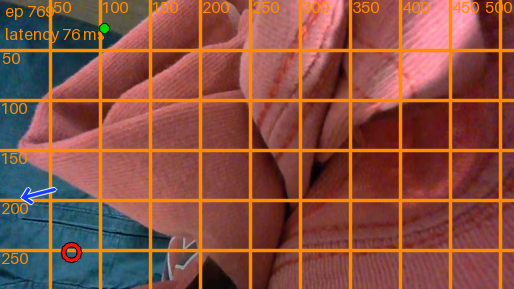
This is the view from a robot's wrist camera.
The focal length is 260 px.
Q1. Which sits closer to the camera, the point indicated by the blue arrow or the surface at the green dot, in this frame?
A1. Of the point indicated by the blue arrow and the surface at the green dot, nearest the camera position is the point indicated by the blue arrow.

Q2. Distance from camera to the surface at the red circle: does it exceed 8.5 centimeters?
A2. Yes.

